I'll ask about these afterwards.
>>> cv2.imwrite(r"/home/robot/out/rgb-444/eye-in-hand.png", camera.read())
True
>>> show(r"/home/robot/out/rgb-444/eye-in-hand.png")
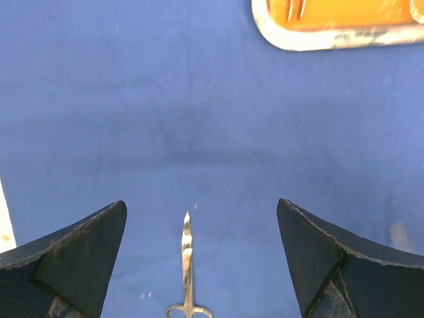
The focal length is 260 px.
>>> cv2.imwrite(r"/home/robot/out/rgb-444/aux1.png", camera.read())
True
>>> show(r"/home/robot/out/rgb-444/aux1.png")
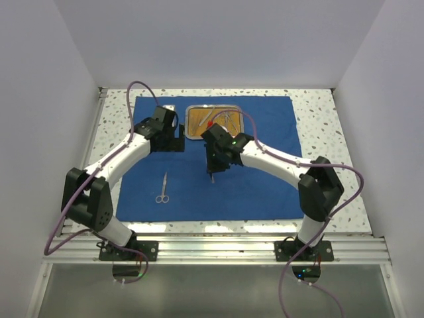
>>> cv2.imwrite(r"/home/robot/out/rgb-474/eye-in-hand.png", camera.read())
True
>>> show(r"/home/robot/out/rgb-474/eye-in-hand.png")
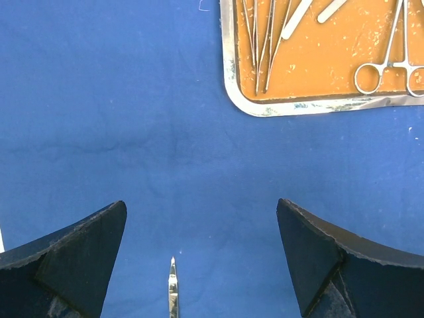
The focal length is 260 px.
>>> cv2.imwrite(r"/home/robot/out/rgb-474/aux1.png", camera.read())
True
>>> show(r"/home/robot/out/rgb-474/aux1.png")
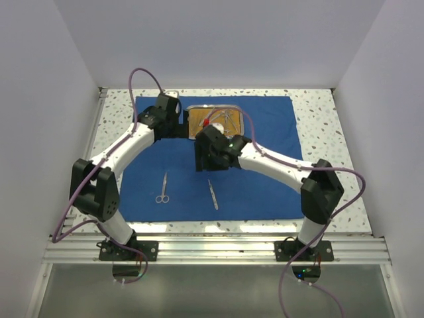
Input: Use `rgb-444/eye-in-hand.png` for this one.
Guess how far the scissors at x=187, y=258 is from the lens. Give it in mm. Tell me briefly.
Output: Somewhere near 269 millimeters.
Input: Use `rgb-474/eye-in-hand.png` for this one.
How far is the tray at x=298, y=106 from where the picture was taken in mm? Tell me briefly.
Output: I'd say 259 millimeters.
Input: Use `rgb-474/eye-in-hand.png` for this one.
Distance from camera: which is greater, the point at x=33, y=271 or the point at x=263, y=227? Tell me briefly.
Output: My answer is the point at x=263, y=227.
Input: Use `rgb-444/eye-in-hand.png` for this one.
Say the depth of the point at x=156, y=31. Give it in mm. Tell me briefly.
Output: About 221 millimeters from the camera.
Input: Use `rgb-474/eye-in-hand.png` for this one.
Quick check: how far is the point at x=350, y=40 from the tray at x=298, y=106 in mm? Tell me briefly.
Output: 87 millimeters or so.
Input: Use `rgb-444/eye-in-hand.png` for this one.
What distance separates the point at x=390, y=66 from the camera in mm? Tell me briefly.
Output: It's about 231 millimeters away.
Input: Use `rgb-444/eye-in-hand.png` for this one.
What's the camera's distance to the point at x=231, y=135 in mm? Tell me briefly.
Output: Maybe 243 millimeters.
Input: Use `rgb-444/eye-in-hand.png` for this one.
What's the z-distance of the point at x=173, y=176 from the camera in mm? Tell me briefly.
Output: 252 millimeters, roughly.
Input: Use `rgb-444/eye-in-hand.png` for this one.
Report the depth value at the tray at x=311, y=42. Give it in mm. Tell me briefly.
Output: Depth: 218 millimeters.
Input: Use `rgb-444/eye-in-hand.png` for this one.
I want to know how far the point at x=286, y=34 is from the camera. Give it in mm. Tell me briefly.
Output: I'd say 216 millimeters.
